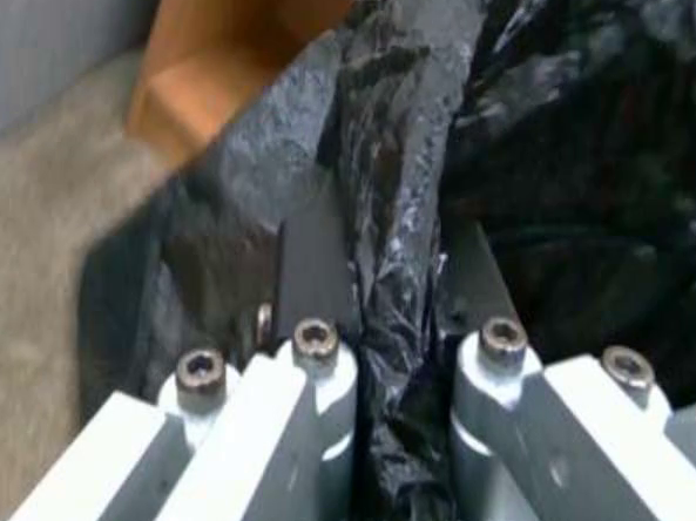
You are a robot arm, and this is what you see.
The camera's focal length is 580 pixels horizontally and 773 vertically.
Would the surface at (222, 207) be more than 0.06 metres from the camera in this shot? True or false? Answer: true
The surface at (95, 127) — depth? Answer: about 0.643 metres
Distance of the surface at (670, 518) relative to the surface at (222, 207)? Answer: about 0.105 metres
